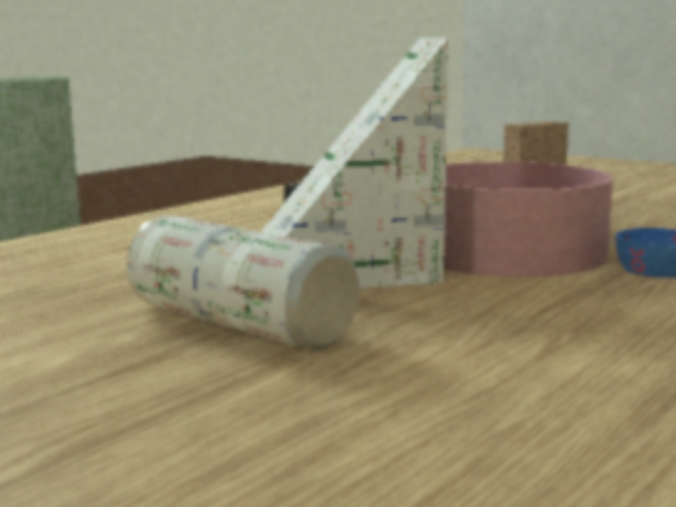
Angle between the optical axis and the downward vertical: 77 deg
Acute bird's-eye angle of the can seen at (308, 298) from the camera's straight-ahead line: 48 deg
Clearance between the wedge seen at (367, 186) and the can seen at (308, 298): 0.02 m
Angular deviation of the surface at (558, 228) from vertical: 0 deg
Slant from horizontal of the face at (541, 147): 90 deg
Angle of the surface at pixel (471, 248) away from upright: 1 deg
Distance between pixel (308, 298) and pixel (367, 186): 0.14 m
